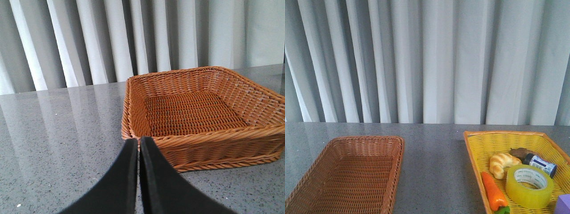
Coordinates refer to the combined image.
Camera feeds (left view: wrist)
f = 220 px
What is the distance between the camera and the brown wicker basket at pixel [231, 138]? -> 25.2 centimetres
i need the depth for the surface at [178, 99] -> 52.0 centimetres
Give the range difference of the surface at [78, 157] relative to the surface at [21, 193]. -> 6.1 centimetres
